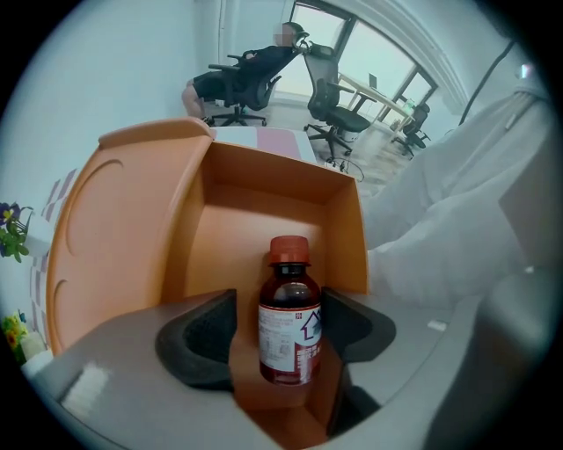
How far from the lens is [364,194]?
1.23 m

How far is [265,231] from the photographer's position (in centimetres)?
13.3

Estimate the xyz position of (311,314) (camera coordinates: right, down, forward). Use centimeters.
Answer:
(2.3, 7.0, 9.0)

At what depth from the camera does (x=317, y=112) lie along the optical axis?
3.388ft

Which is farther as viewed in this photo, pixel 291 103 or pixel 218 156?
pixel 291 103

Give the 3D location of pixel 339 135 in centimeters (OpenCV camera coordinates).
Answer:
(76.5, -116.9, 147.4)

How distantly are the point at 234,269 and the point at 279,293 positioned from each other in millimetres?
51

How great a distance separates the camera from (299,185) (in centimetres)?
13.3

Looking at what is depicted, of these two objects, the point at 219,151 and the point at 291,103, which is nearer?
the point at 219,151

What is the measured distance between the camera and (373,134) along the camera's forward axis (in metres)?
1.95

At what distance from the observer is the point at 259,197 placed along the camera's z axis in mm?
143

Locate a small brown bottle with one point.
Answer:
(288, 330)

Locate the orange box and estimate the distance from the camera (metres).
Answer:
(263, 211), 0.139 metres

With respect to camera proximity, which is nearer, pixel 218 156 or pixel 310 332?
pixel 310 332

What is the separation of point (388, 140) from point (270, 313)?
351.2cm

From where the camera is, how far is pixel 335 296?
69 mm

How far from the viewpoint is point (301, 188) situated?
0.453ft

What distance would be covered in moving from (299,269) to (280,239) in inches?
0.99
